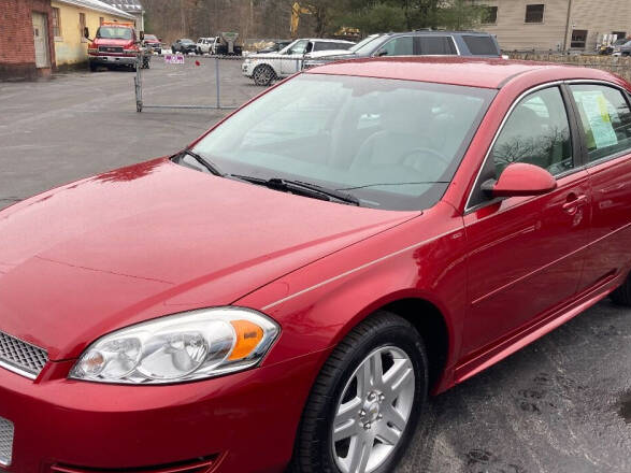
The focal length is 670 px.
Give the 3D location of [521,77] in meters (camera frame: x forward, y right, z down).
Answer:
(3.43, 1.04, -0.80)

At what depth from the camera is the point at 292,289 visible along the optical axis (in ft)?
7.31

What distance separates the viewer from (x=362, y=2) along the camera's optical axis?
3051cm

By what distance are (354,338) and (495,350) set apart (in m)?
1.16

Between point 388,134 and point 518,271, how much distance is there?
0.90 meters

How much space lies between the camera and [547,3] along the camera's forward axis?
49.2 meters

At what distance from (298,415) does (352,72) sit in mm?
2213

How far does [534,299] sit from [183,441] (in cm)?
208

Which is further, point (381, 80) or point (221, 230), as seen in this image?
point (381, 80)

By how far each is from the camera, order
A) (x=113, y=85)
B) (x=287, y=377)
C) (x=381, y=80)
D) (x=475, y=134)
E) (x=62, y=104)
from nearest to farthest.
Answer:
1. (x=287, y=377)
2. (x=475, y=134)
3. (x=381, y=80)
4. (x=62, y=104)
5. (x=113, y=85)

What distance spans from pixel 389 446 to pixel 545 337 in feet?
6.52

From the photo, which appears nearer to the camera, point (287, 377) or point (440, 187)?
point (287, 377)

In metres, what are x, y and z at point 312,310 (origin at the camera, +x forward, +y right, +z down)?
(2.23, -0.01, 0.25)

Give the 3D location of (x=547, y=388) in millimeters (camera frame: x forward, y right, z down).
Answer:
(3603, 1248, 818)

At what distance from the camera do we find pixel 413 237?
2637mm

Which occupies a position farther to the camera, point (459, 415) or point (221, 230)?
point (459, 415)

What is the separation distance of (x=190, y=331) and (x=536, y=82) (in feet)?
7.75

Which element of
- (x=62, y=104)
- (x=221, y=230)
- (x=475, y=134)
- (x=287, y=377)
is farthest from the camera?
(x=62, y=104)

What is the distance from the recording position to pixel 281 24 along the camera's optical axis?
6543 cm

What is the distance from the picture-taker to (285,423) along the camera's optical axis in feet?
7.25

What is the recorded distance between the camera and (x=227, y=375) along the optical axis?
206cm

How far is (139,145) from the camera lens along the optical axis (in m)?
10.8

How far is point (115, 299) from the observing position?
2180mm
